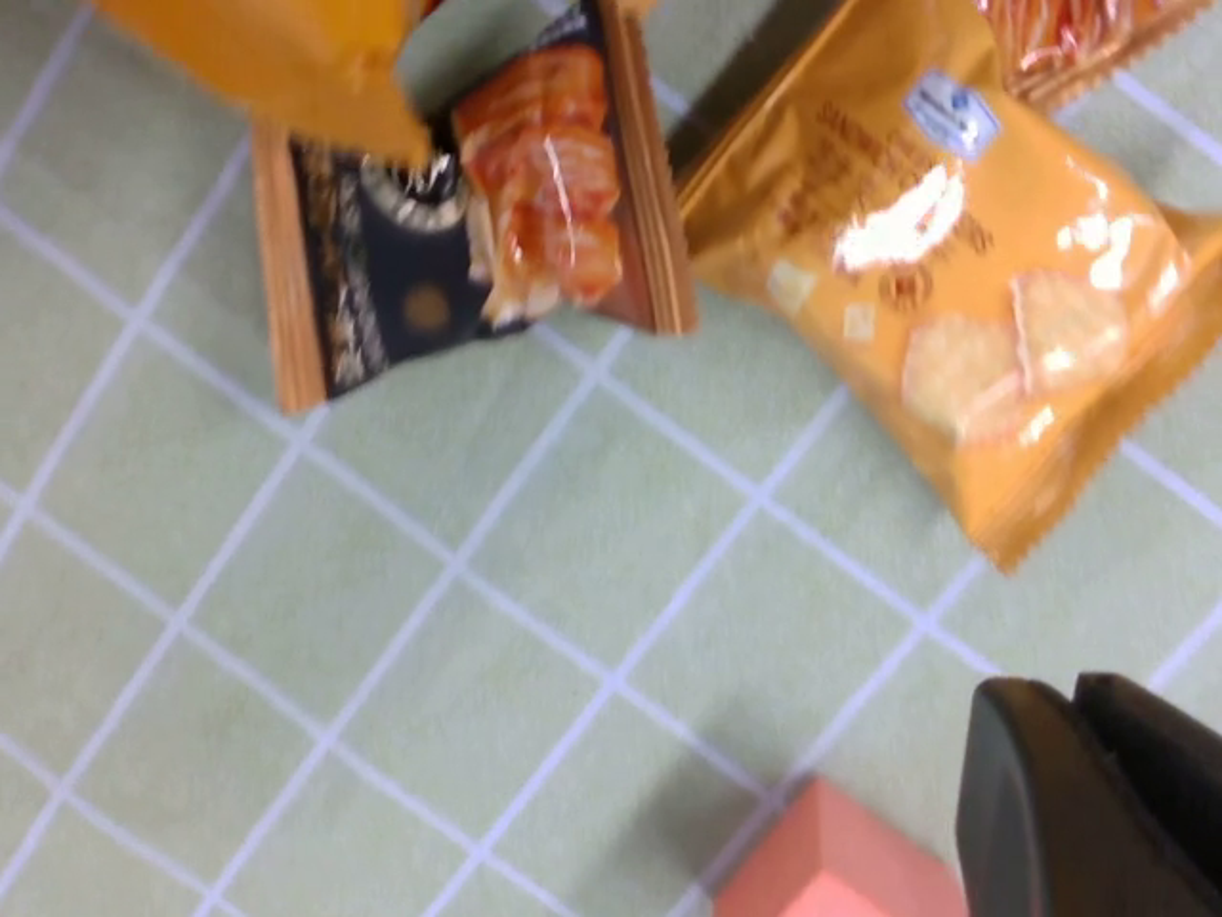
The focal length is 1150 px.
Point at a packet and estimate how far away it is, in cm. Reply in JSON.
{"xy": [986, 277], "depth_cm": 17.7}
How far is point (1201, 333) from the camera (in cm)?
18.0
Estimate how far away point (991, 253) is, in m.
0.18
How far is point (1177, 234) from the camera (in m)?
0.18
